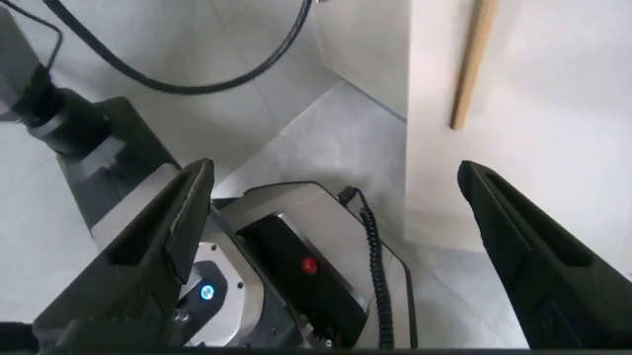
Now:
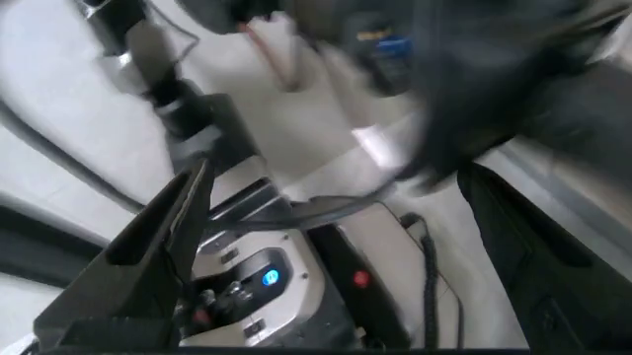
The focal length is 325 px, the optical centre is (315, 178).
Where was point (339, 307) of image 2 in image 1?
[282, 308]
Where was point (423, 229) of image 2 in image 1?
[361, 201]
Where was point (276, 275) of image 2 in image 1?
[211, 290]
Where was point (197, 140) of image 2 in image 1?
[96, 156]
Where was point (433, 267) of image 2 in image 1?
[375, 239]
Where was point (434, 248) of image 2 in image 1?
[374, 219]
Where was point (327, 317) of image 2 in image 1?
[272, 320]
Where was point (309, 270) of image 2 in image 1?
[244, 278]
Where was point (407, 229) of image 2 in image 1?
[346, 205]
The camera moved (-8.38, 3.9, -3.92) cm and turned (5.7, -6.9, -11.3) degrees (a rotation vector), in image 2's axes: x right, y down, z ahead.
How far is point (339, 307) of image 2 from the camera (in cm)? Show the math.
In image 1: (282, 308)
Lens distortion: small
Without the rotation = (282, 308) rotated by (-5.7, 6.9, 11.3) degrees = (291, 340)
Disparity in x = 291 - 339 = -48 px
Pixels from centre = 291 - 315 = -24 px
Depth = (focal length * move right - pixels from centre * move ahead) / disparity = (325 * (-8.38) - (-24) * (-3.92)) / (-48) = (-2723.5 - 94.08) / (-48) = -2817.58 / (-48) = 58.7 cm
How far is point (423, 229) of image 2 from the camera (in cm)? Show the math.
In image 1: (361, 201)
Lens distortion: small
Without the rotation = (361, 201) rotated by (-5.7, 6.9, 11.3) degrees = (394, 248)
Disparity in x = 394 - 423 = -29 px
Pixels from centre = 394 - 315 = 79 px
Depth = (focal length * move right - pixels from centre * move ahead) / disparity = (325 * (-8.38) - 79 * (-3.92)) / (-29) = (-2723.5 - (-309.68)) / (-29) = -2413.82 / (-29) = 83.2 cm
